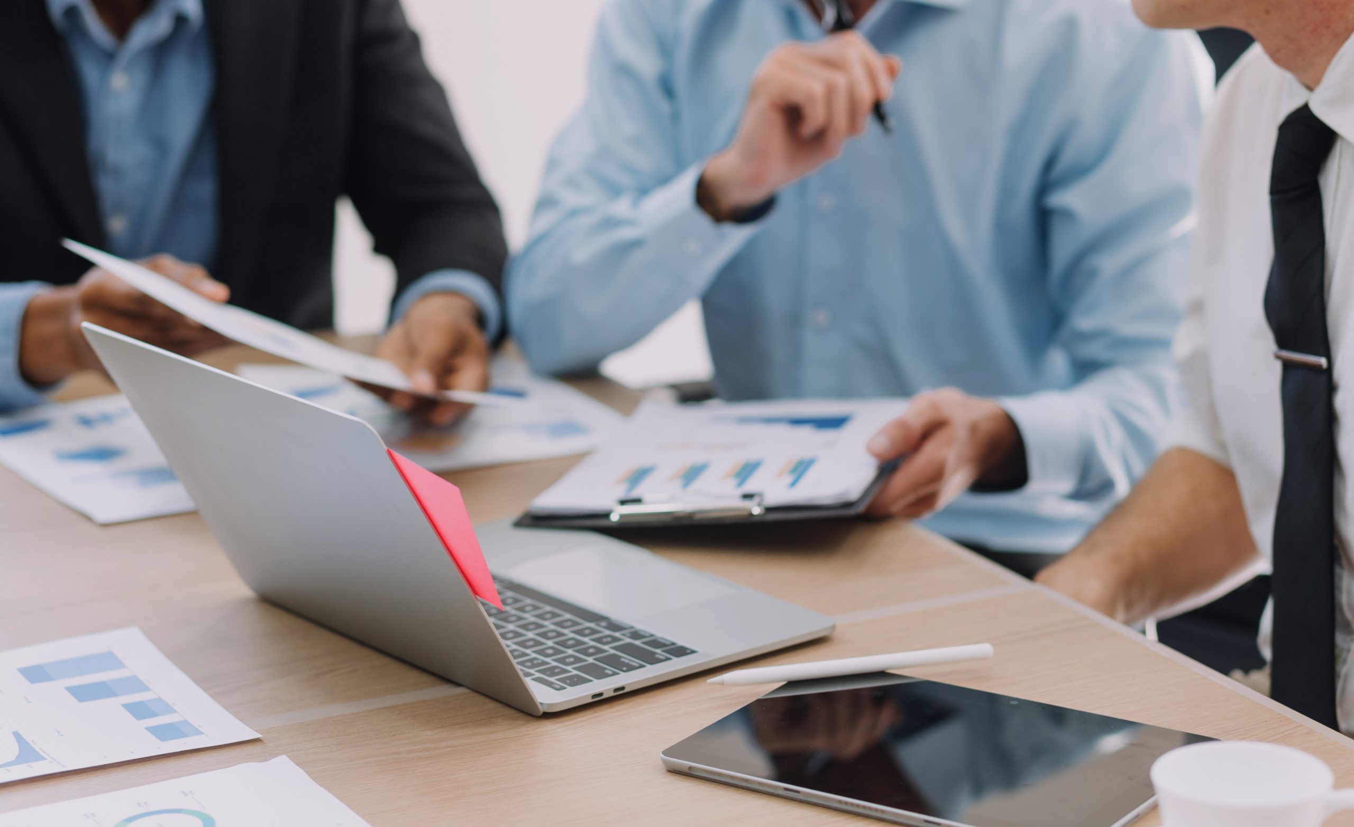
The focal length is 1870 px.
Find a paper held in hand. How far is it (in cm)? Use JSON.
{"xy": [268, 332], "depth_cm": 131.4}
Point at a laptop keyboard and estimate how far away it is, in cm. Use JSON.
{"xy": [573, 640], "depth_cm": 98.3}
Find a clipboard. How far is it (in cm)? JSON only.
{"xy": [706, 512], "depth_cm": 113.9}
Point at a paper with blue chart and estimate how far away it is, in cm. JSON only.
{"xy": [475, 430], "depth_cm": 141.3}
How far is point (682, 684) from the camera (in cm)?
94.5
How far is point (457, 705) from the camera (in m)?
0.924
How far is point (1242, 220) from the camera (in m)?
1.205
